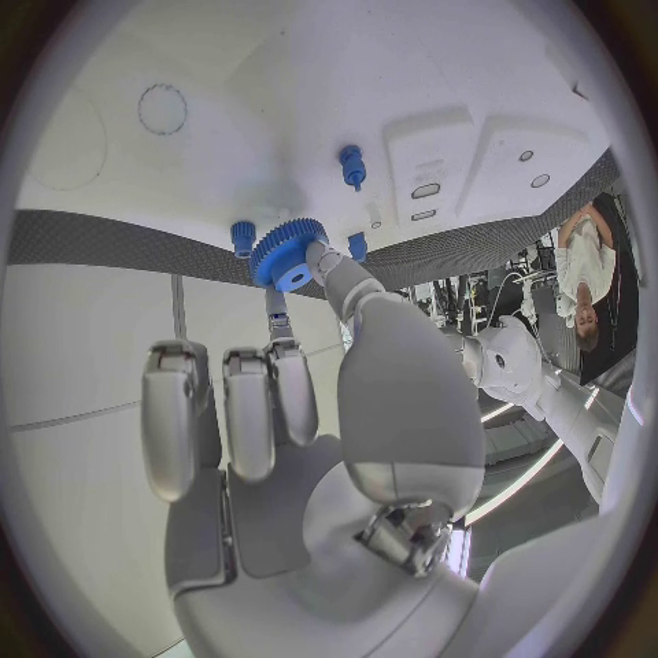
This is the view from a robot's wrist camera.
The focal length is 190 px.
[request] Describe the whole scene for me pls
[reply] A wide-angle wrist camera, with the view upside down, shows a grey robotic hand pinching a blue toothed gear near a white surface with smaller blue parts. Off to the right there's a white robot arm, some cabling and equipment, and a person in a white T-shirt. The floor is light-coloured with visible seams.
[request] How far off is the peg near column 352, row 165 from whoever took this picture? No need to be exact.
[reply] approximately 9 centimetres
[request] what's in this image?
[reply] A grey robot hand is holding a blue gear next to a white surface with a few other blue parts on it.
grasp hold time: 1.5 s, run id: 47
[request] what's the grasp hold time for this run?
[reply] The grasp hold time is 1.5 s.
